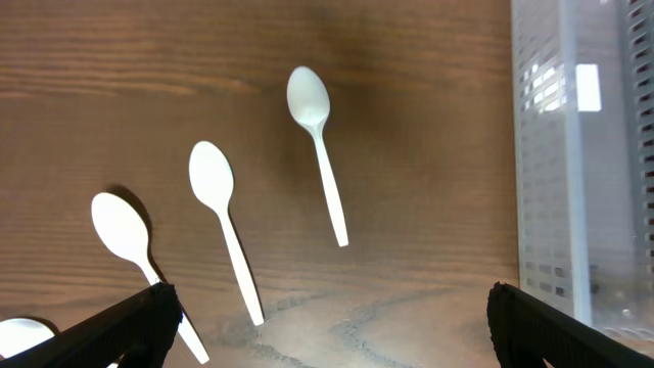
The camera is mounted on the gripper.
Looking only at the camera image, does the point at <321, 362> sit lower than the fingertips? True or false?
True.
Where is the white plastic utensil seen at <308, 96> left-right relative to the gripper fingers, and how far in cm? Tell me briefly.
Something like 1.9 cm left.
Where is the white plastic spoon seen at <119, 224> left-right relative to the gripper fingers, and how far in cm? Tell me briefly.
Something like 18.2 cm left.
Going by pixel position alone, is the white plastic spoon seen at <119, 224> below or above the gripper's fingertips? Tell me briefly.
In the shot, the white plastic spoon seen at <119, 224> is above the gripper's fingertips.
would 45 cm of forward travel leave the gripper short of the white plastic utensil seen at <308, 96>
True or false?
False
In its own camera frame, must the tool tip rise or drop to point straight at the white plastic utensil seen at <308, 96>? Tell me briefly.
Up from the camera's view.
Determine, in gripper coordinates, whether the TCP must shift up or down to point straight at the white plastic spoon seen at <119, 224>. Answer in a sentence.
Shift down.
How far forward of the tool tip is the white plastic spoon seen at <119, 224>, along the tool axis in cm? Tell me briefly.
About 17.0 cm.
